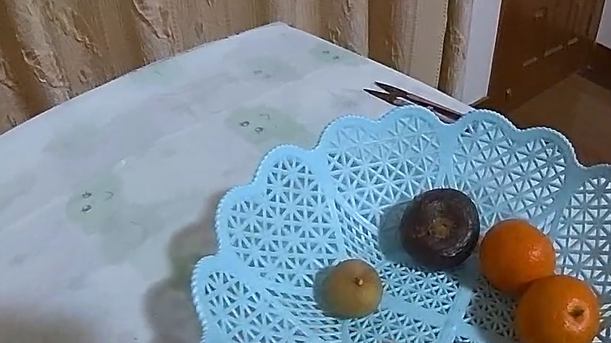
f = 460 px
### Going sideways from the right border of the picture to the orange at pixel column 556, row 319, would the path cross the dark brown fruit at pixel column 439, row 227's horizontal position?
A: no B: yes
A: no

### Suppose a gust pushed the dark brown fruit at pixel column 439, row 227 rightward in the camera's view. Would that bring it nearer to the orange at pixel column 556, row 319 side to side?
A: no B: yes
B: yes

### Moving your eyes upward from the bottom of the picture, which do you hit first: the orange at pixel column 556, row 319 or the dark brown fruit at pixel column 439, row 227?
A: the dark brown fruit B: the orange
B: the orange

